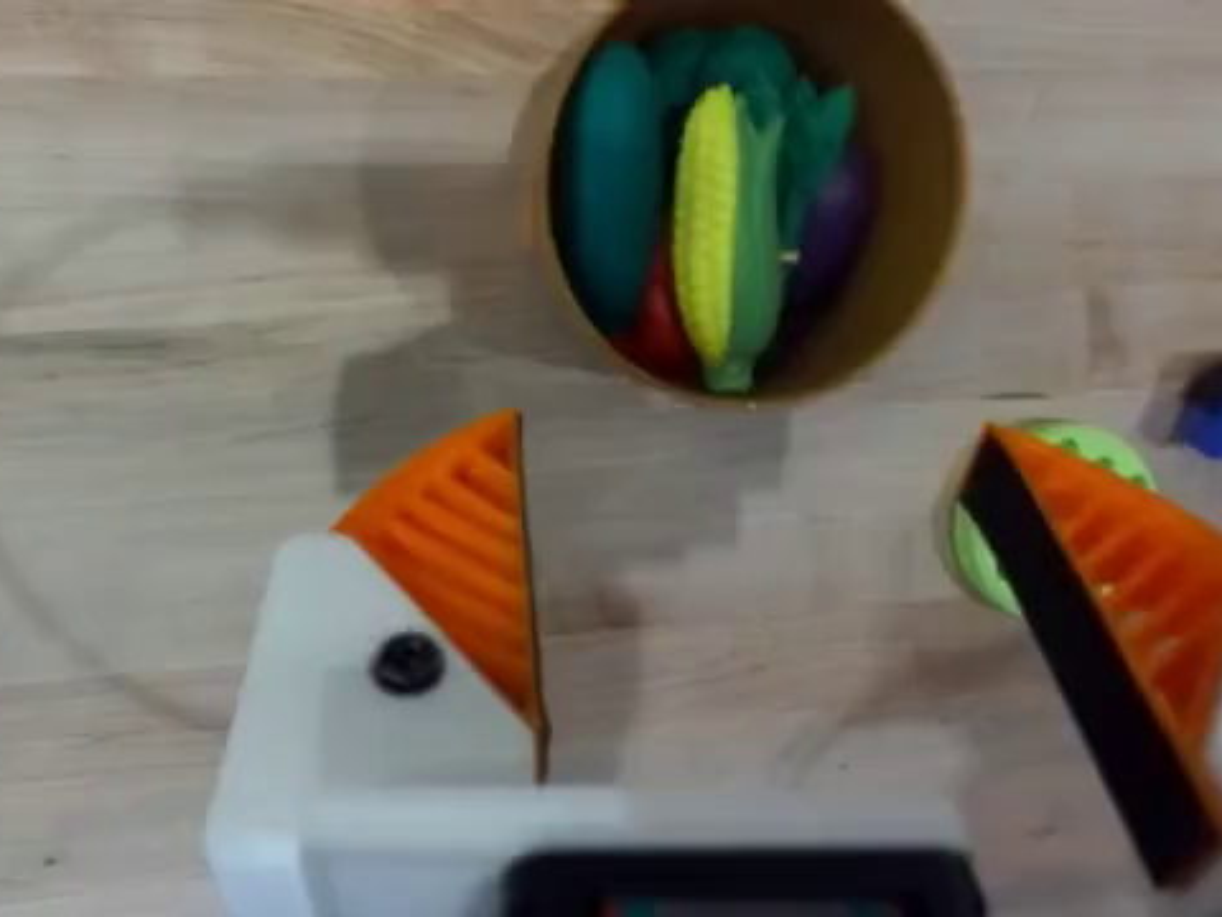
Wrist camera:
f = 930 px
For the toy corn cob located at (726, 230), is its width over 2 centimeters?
Yes.
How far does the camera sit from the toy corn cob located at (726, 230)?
28.7 centimeters.
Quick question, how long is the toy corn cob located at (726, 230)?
9.8 centimeters.
